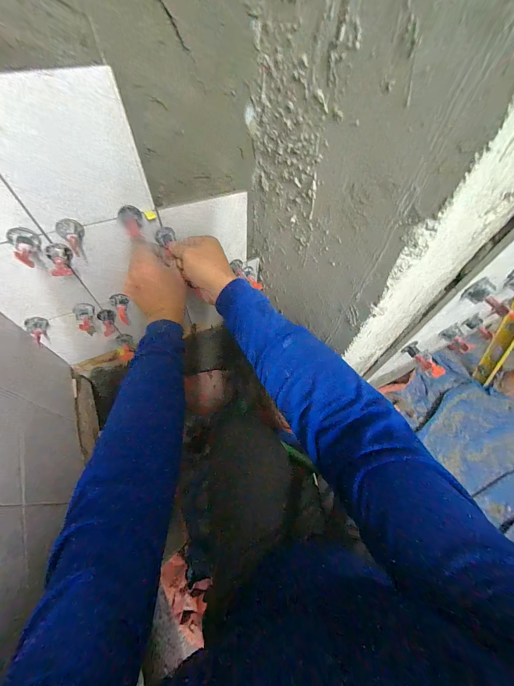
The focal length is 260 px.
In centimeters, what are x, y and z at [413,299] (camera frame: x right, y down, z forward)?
(19.5, -5.4, 31.9)

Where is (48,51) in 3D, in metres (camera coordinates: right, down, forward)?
(-0.198, -0.277, 0.243)

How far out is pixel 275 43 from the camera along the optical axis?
290 millimetres

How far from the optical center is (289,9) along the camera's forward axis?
0.840 ft

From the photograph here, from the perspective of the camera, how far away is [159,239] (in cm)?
41.3

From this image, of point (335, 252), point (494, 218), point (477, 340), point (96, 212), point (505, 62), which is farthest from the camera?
point (477, 340)

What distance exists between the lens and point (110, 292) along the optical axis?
45.9 centimetres

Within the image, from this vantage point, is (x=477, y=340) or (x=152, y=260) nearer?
(x=152, y=260)

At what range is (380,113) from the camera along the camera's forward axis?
0.208 metres

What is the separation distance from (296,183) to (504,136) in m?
0.232

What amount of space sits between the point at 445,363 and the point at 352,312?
3.307 feet

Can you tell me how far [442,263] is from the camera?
27.0cm

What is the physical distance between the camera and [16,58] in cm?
23.9

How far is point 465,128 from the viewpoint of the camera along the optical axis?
162 mm

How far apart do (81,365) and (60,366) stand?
2.99 inches

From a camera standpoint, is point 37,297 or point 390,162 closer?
point 390,162

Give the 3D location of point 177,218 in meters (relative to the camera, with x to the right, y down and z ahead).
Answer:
(-0.127, -0.200, 0.411)

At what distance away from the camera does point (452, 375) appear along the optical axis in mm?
1032

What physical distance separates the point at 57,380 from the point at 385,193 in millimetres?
581

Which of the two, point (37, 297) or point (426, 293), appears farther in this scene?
point (37, 297)

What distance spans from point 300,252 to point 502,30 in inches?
10.55

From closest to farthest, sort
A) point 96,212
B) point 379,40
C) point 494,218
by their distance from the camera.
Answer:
point 379,40, point 494,218, point 96,212

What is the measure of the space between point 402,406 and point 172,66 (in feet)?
3.558
